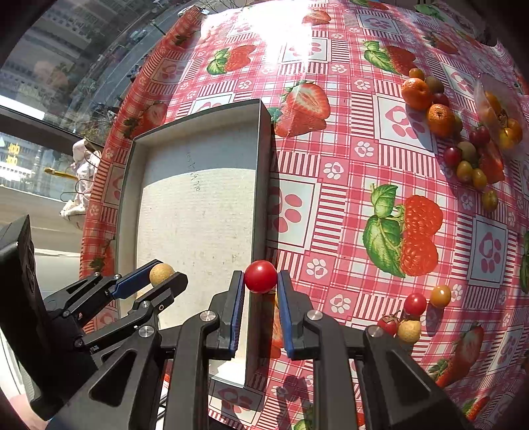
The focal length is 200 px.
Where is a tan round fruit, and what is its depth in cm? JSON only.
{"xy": [162, 271], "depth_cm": 16.5}
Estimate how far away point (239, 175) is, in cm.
20.6
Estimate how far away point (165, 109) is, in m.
0.274
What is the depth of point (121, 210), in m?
0.235
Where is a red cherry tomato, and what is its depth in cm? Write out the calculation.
Location: (260, 275)
Edges: (243, 276), (276, 276)
Size in the image = 276 - 243 = 33 px
Real size: about 1.9 cm
Distance from the camera = focal length * real size / size in the image = 200 * 1.9 / 33 = 11.5 cm
